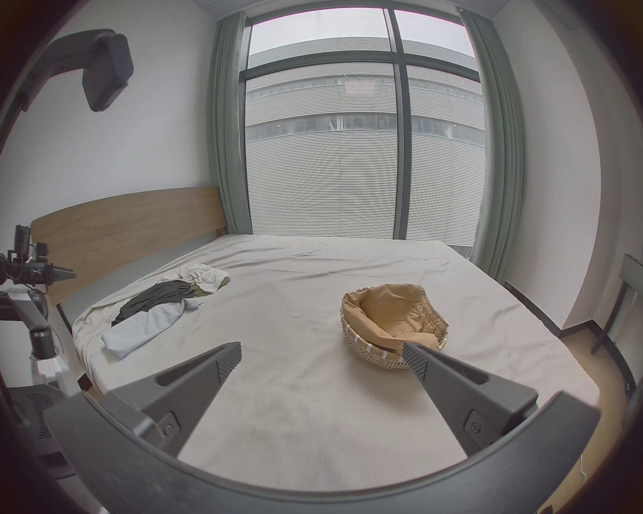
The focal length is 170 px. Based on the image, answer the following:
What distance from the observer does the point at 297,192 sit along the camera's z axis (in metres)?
1.455

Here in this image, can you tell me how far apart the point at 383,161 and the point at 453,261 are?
0.943 m

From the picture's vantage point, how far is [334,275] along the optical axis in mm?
766

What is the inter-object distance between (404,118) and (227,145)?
1.451 m

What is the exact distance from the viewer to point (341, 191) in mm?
1397

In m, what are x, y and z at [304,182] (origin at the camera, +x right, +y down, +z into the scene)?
(-0.138, -0.643, 1.417)

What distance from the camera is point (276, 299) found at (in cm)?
60.2

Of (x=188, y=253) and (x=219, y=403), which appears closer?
(x=219, y=403)

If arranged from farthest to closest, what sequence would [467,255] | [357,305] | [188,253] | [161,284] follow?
[467,255], [188,253], [161,284], [357,305]

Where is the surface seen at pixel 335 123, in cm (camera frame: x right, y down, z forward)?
(11.9, -111.1, 121.1)

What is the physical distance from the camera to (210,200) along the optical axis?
4.358ft

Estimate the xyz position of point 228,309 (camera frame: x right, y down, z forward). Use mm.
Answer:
(-322, 180, 549)

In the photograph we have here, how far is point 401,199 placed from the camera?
1246 mm

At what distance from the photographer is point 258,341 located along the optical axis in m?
0.422

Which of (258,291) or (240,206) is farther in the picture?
(240,206)

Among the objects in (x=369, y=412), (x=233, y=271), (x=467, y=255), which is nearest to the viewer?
(x=369, y=412)

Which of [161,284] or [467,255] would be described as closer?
[161,284]

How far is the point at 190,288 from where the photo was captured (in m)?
0.630

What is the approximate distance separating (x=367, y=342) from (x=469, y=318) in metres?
0.415

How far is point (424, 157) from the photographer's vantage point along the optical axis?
43.43 inches

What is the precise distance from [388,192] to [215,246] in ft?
4.766

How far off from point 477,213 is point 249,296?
1.733 meters

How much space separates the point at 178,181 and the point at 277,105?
3.481 ft
